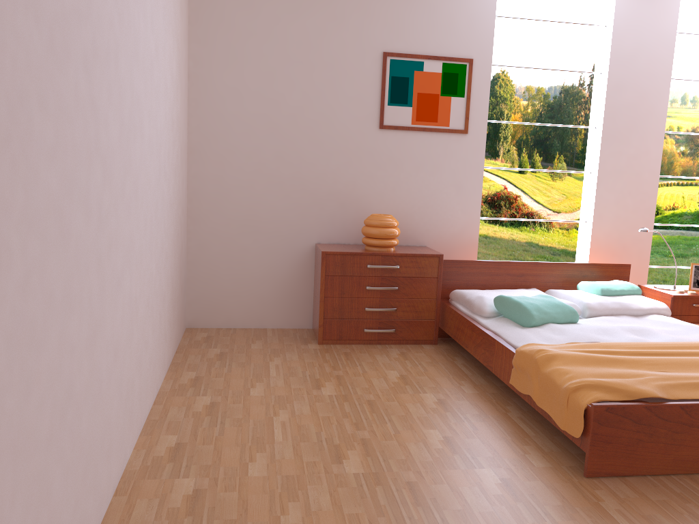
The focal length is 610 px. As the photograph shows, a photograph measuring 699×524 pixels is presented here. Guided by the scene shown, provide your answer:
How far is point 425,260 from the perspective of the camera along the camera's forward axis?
158 inches

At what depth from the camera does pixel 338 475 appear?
2268 millimetres

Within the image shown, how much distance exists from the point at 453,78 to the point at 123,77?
2729mm

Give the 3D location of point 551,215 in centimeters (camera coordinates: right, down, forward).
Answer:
(222, -51, 667)

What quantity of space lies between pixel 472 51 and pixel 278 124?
145cm

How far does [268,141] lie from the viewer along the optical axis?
4.13 metres

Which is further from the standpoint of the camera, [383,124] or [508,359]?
[383,124]

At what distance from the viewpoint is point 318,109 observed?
4146 millimetres

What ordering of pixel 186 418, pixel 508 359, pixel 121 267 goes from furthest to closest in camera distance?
pixel 508 359 → pixel 186 418 → pixel 121 267

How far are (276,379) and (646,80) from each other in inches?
136

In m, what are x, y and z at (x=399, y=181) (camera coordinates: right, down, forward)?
(0.36, -0.57, 4.31)

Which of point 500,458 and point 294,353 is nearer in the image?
point 500,458

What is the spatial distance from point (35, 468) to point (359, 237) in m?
3.17

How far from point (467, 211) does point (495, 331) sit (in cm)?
130

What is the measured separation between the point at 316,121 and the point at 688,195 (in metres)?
4.52

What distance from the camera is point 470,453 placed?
2.50m

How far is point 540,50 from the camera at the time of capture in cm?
641

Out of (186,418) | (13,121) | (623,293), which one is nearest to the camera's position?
(13,121)

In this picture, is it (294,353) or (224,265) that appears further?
(224,265)

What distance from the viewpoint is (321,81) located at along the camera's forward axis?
13.5 ft

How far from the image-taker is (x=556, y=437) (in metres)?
2.70

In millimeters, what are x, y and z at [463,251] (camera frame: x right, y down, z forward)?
(842, -78, 4459)

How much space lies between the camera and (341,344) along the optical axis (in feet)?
13.1
